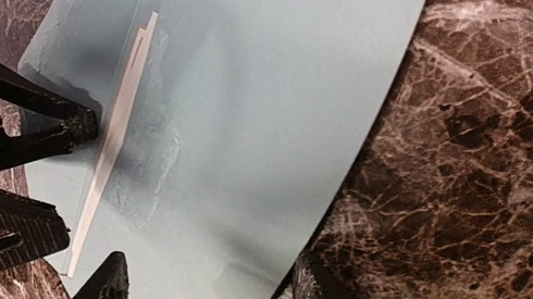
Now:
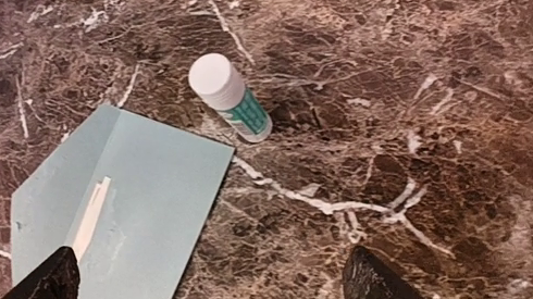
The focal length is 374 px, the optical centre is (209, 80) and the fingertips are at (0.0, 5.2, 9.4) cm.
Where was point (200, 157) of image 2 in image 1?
out of view
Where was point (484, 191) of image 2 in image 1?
out of view
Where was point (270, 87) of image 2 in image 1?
out of view
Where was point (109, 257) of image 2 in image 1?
[152, 184]
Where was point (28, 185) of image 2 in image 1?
[39, 39]
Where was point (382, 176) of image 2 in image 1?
out of view
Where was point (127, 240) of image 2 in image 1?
[184, 155]
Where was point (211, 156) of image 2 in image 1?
out of view
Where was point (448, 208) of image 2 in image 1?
out of view
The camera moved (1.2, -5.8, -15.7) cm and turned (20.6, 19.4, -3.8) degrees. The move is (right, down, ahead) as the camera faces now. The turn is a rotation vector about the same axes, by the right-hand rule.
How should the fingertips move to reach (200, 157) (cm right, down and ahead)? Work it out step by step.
Same point in image 1: out of view, so can't triangulate
Estimated depth ≈ 26.6 cm
Right of the camera = (x − centre x) × depth ÷ focal length = (200 − 209) × 26.6 ÷ 374 = -0.6 cm
Down from the camera = (y − centre y) × depth ÷ focal length = (157 − 80) × 26.6 ÷ 374 = 5.5 cm
From the fingertips = (right, down, depth) − fingertips = (-0.6, 5.5, 26.6) − (0.0, 5.2, 9.4) = (-0.6, 0.3, 17.2) cm
Between the fingers? no
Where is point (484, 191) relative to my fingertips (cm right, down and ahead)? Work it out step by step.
Same point in image 1: out of view, so can't triangulate
Estimated depth ≈ 18.2 cm
Right of the camera ≈ 17.2 cm
Down from the camera ≈ 6.9 cm
From the fingertips = (right, down, depth) − fingertips = (17.2, 6.9, 18.2) − (0.0, 5.2, 9.4) = (17.2, 1.7, 8.8) cm
Between the fingers? no
